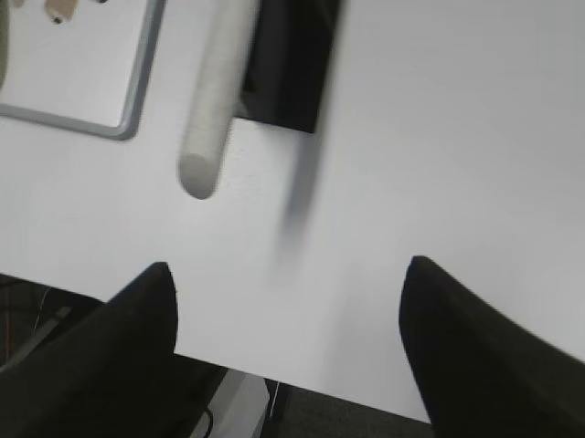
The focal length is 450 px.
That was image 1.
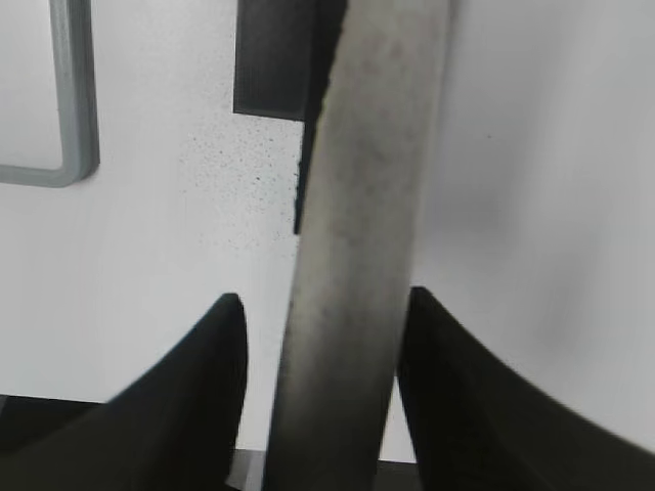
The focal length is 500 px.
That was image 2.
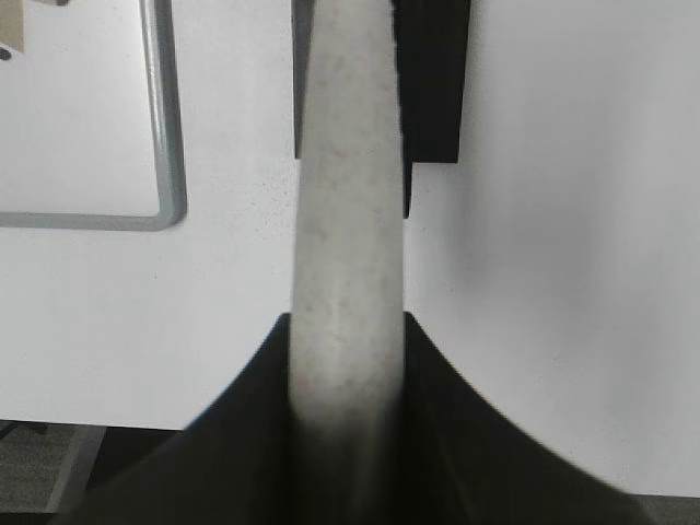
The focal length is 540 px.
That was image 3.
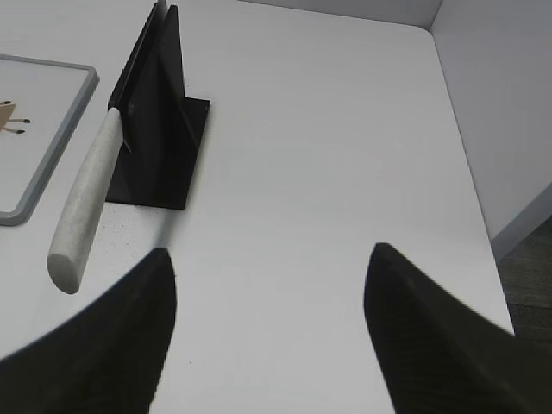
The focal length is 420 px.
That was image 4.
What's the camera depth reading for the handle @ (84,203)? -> approximately 26.6 centimetres
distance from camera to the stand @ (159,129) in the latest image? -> approximately 40.0 centimetres
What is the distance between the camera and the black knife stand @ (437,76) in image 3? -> approximately 24.4 centimetres
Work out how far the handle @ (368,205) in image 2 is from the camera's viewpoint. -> approximately 7.2 centimetres
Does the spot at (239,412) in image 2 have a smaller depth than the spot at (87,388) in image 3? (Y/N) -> Y
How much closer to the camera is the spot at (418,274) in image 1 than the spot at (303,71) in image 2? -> 9.0 centimetres
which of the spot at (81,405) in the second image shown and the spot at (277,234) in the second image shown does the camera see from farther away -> the spot at (81,405) in the second image shown
